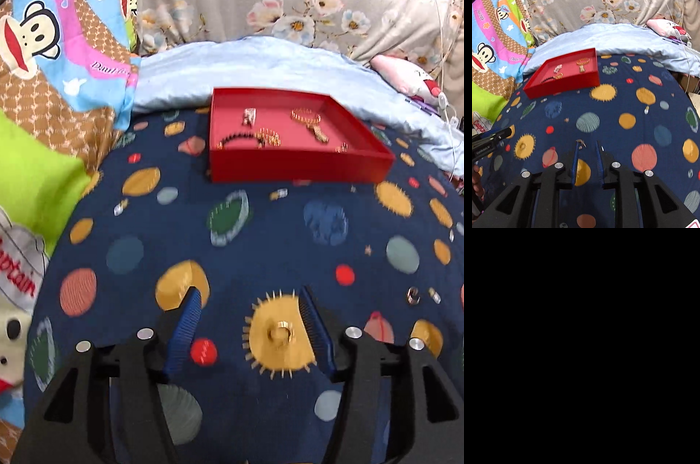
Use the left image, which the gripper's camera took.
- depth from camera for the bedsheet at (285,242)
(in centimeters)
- The camera is 20.6 cm from the bedsheet at (285,242).
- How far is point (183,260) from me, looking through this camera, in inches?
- 7.7 in or so.
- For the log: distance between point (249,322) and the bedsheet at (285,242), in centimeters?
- That's roughly 8.3 cm.
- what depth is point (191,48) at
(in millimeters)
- Point (191,48) sits about 744 mm away.
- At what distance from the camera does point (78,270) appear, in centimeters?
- It's 18.5 cm away.
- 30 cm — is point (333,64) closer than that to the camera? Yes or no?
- No
